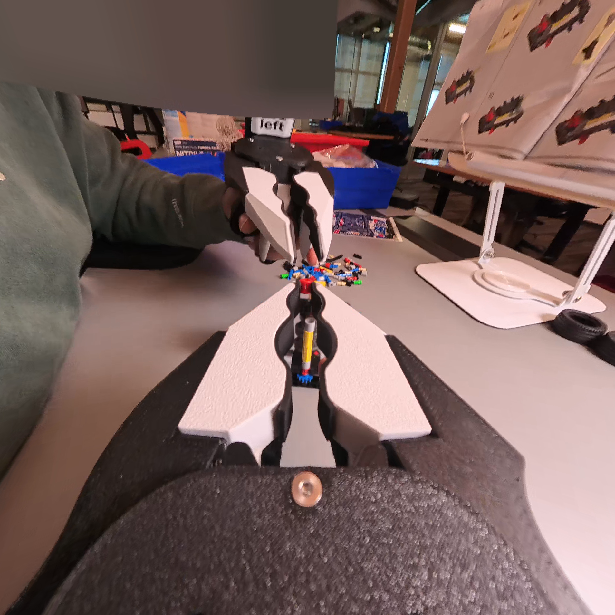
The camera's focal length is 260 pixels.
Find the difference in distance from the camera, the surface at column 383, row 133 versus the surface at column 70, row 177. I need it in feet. 9.6 feet.
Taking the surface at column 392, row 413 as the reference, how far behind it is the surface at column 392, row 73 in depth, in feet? 12.0 feet.
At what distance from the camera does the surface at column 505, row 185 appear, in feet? 4.8 feet.
